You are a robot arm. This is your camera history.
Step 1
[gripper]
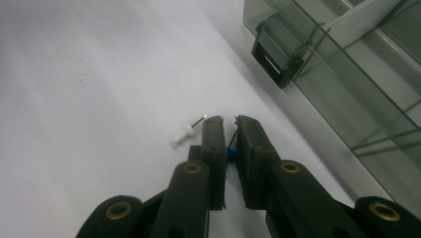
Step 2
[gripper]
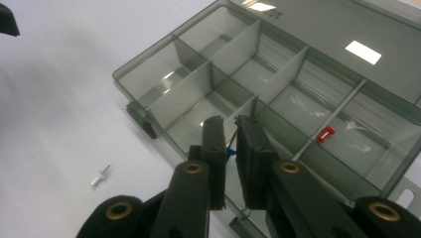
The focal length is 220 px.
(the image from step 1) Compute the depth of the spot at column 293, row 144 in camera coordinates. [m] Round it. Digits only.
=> 0.11
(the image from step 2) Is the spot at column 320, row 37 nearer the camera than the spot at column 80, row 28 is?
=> yep
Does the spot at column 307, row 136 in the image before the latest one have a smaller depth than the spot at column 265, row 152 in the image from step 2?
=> nope
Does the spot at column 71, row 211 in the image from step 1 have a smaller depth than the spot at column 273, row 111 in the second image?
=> yep
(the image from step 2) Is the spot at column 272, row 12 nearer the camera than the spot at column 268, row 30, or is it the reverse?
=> spot at column 268, row 30
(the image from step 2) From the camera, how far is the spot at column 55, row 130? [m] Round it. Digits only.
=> 0.21
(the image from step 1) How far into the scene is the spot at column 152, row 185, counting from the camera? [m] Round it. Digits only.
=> 0.11
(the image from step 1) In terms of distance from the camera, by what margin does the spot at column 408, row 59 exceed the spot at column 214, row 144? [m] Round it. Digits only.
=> 0.04
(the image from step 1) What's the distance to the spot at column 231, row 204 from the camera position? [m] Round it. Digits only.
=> 0.11
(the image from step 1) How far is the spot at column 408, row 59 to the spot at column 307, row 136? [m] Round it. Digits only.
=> 0.07
